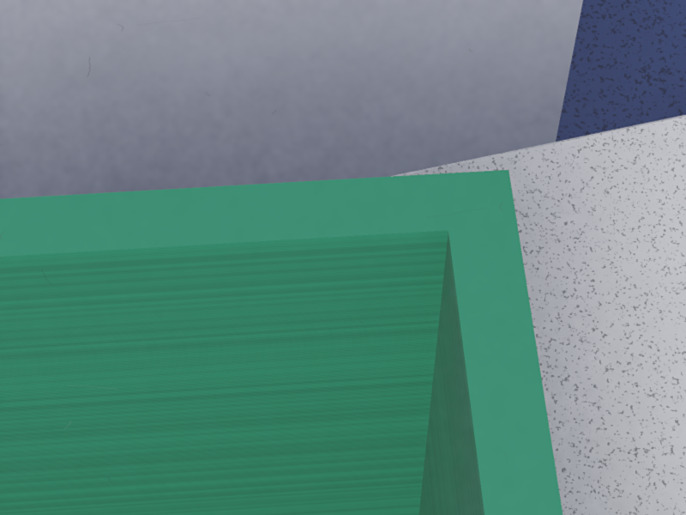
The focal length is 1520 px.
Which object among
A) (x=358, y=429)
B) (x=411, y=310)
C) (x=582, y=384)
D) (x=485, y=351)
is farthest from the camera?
(x=582, y=384)

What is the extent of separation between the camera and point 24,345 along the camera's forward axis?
31.4 centimetres

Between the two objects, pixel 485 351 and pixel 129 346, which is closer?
pixel 485 351

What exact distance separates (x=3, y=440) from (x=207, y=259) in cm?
9.0

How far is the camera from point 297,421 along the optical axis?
353mm

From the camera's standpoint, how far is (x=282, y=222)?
290mm

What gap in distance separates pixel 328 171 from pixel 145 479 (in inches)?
27.53

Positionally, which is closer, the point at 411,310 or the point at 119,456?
the point at 411,310

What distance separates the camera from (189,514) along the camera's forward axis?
394mm

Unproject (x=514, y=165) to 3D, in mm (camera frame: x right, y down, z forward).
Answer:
(57, -31, 508)

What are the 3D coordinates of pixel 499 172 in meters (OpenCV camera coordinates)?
(0.031, -0.017, 0.296)

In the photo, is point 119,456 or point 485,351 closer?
point 485,351

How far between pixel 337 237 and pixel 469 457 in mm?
48

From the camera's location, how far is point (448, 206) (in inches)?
11.48

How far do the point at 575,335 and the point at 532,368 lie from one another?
0.669 feet

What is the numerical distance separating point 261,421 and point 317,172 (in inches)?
28.20

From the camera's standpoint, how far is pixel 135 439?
1.163 feet

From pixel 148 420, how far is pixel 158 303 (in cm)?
5.2

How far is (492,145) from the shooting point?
3.565 ft

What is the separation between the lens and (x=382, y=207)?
0.29 m

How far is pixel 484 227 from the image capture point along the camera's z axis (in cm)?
28.9

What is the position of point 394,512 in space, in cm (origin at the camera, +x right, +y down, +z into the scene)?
(1.4, 6.8, 40.2)

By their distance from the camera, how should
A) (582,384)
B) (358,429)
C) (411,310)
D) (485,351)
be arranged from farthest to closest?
(582,384), (358,429), (411,310), (485,351)
